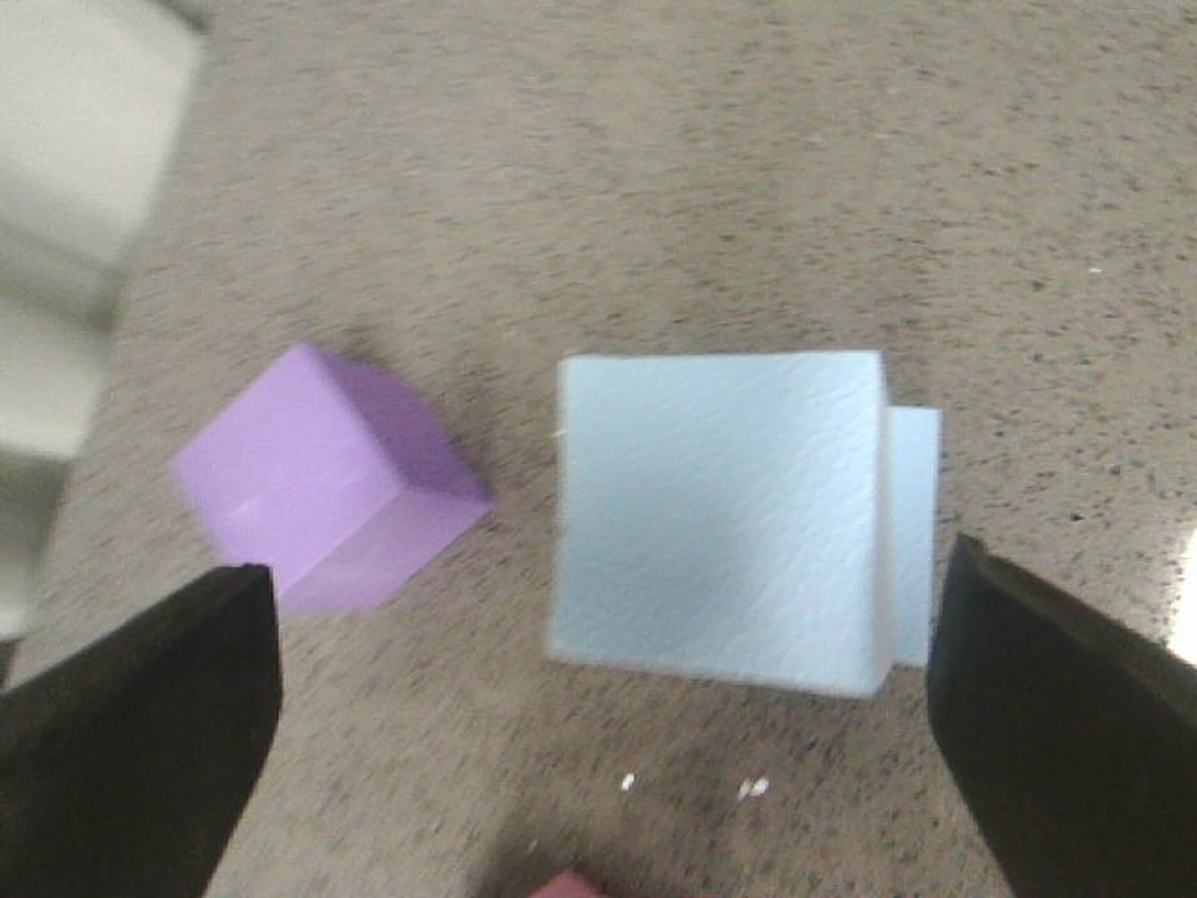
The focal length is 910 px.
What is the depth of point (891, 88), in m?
0.295
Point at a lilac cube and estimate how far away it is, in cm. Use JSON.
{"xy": [326, 477], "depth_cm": 26.5}
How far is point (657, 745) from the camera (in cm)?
28.0
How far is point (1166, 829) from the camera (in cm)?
6.7
